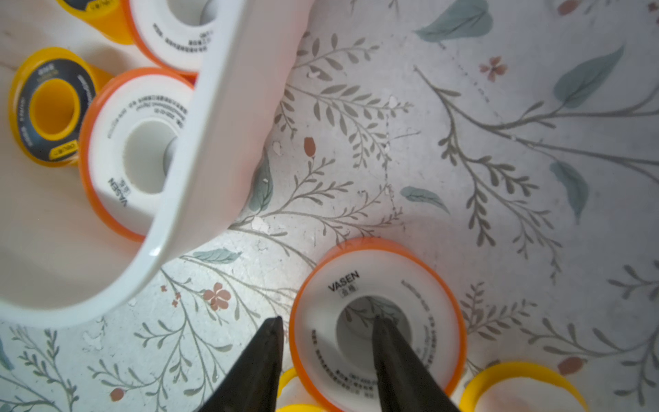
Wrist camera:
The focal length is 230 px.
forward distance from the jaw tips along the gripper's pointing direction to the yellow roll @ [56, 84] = 6.7 cm.
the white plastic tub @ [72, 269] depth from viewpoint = 8.6 cm.
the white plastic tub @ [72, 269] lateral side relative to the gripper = Left.
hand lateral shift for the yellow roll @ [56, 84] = 14.0 cm left.
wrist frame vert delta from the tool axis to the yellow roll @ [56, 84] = 8.5 cm up.
